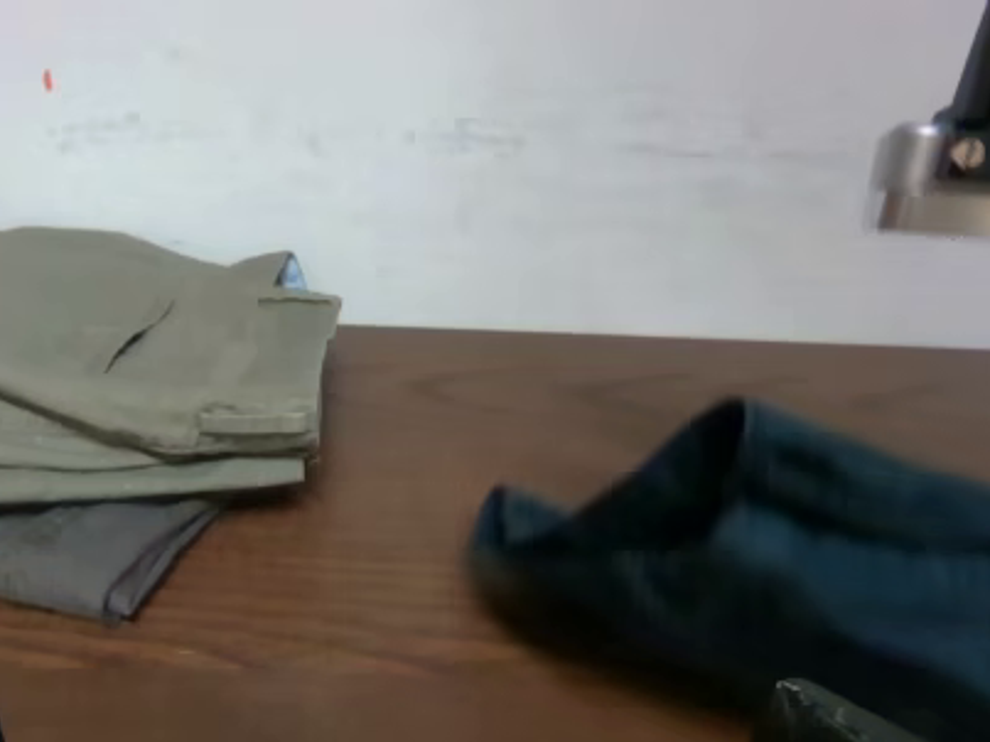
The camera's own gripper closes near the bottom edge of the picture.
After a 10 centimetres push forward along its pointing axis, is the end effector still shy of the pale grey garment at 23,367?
Yes
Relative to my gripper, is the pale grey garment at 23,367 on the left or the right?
left
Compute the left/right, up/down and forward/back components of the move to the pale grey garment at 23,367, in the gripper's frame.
17.3 centimetres to the left, then 6.4 centimetres down, then 29.0 centimetres forward
